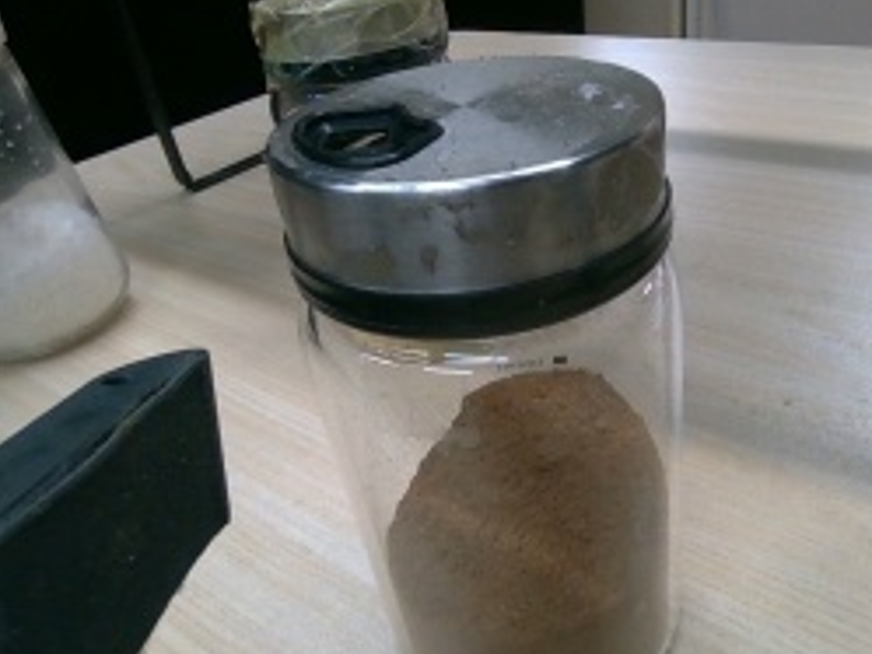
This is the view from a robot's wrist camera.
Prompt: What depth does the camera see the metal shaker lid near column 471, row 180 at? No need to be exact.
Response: 3 in

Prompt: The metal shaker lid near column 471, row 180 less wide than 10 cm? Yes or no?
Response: Yes

